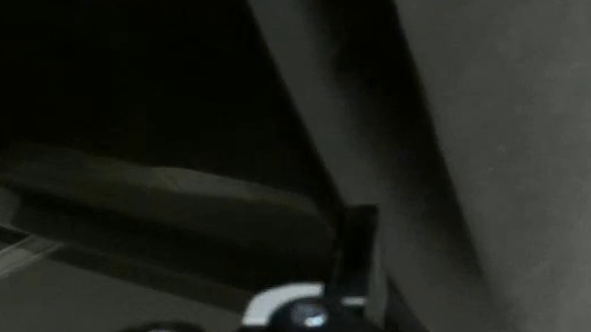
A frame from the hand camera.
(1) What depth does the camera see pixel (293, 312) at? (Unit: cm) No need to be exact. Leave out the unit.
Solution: 12
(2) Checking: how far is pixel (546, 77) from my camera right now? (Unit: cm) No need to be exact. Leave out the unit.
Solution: 19
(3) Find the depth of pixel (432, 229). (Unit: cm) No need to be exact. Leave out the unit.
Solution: 19
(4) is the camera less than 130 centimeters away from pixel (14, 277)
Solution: Yes.
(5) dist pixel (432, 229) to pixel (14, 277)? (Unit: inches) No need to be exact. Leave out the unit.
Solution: 19
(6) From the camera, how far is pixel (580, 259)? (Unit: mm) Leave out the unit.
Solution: 221
